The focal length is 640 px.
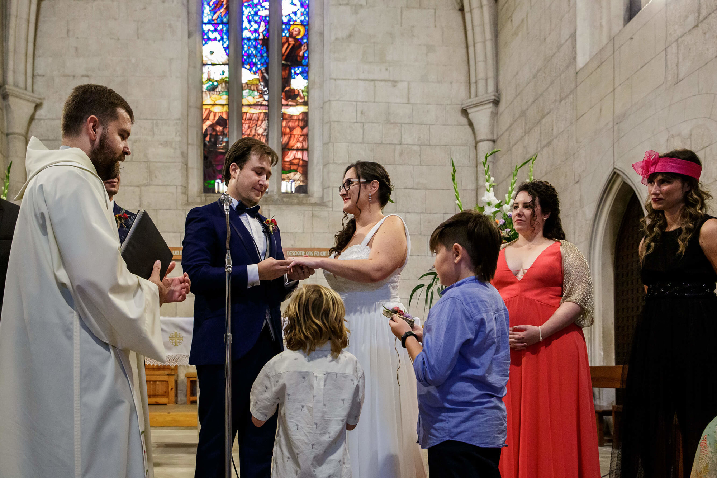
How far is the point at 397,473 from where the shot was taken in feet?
9.16

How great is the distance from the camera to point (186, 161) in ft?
29.4

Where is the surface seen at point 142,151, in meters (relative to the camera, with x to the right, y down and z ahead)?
(-2.93, -1.19, 8.67)

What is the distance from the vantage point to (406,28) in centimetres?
905

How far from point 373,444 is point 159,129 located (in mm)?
6986

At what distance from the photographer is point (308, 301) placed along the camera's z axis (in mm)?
2445

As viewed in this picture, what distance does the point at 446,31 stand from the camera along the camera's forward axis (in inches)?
359

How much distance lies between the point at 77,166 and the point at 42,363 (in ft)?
1.94

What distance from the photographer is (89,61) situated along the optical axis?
868 centimetres

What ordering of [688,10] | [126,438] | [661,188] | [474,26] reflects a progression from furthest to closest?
[474,26] > [688,10] > [661,188] > [126,438]

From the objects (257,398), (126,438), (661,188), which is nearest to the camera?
(126,438)

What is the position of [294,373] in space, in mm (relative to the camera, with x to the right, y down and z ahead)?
(-240, 500, 2379)

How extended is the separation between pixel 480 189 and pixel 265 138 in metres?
3.21

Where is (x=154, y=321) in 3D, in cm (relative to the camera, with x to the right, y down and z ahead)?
(-65, 26, 202)

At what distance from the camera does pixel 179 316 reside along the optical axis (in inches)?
310

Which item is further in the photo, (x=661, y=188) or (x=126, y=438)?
(x=661, y=188)

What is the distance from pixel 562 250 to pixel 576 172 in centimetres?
337

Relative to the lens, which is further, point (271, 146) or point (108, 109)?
point (271, 146)

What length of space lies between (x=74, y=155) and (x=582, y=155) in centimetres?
519

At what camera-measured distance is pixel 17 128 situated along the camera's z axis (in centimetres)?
834

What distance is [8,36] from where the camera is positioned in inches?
329

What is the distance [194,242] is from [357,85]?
6788mm

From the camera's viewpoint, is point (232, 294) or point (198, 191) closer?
point (232, 294)
